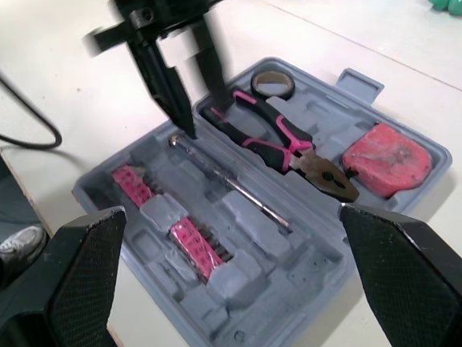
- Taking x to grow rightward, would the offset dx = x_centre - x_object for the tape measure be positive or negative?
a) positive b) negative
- b) negative
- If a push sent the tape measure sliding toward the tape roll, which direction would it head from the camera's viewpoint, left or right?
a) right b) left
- b) left
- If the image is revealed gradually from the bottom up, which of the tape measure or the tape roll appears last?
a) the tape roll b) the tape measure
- a) the tape roll
